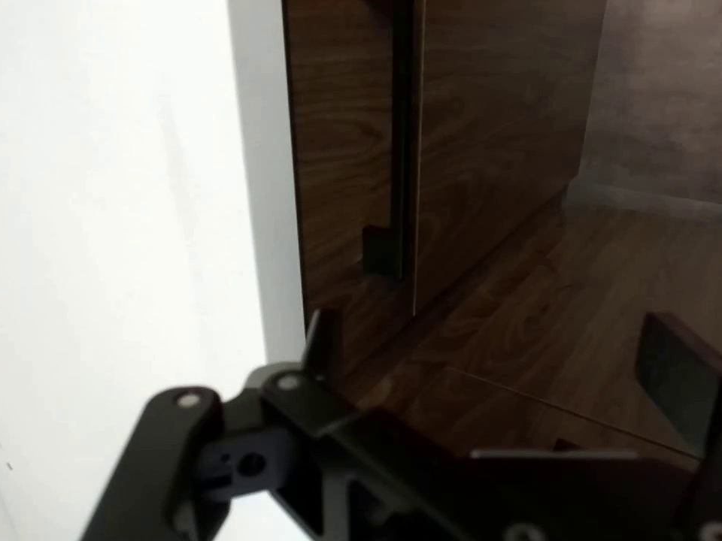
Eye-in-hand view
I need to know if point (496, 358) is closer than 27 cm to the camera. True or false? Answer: false
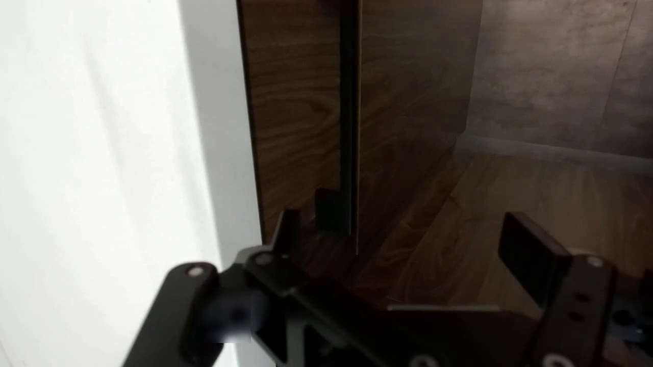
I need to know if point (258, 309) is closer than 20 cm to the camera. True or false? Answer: true
